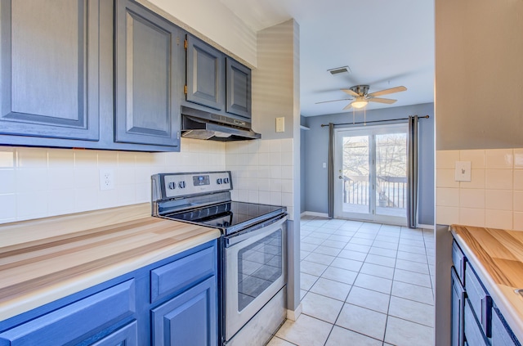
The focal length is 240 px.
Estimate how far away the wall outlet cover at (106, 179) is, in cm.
144.3
